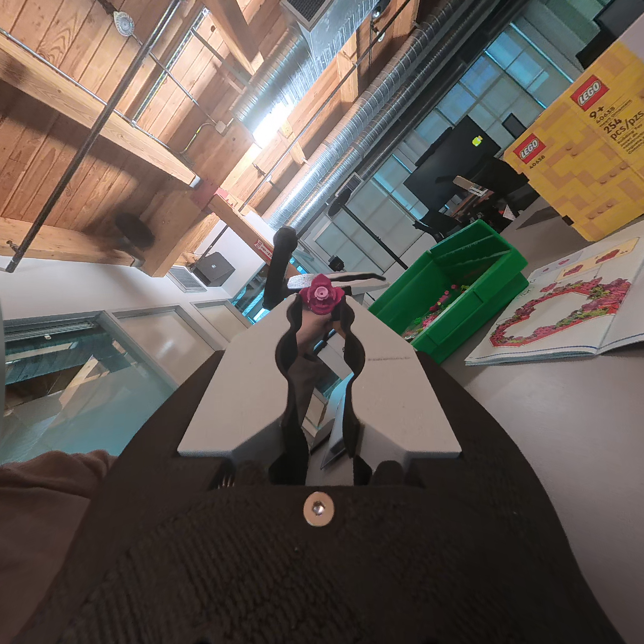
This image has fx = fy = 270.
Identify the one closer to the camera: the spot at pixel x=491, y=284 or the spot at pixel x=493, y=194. The spot at pixel x=491, y=284.
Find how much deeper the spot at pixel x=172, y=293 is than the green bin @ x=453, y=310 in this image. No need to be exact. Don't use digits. Three hundred twelve centimetres.
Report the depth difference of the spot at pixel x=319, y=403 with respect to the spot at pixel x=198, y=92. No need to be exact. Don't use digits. One hundred forty-seven centimetres.
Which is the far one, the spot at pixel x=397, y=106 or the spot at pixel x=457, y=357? The spot at pixel x=397, y=106.
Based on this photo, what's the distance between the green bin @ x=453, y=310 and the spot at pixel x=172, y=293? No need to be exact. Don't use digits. Three hundred seventy-six centimetres.
